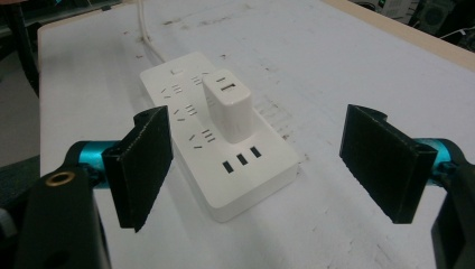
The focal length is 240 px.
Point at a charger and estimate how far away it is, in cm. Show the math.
Position in the image: (226, 105)
Opposite edges: (222, 70), (239, 141)
Apparent size = √((239 − 222)² + (141 − 70)²) = 73 px
Actual size ≈ 6.3 cm
Depth = focal length × actual size ÷ apparent size = 240 × 6.3 ÷ 73 = 20.7 cm
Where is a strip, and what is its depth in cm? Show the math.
Position in the image: (224, 139)
Opposite edges: (178, 150), (252, 105)
Apparent size = √((252 − 178)² + (150 − 105)²) = 87 px
Actual size ≈ 7.9 cm
Depth = focal length × actual size ÷ apparent size = 240 × 7.9 ÷ 87 = 21.8 cm
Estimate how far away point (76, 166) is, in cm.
8.0
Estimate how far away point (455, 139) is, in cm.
24.0
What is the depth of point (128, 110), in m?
0.308
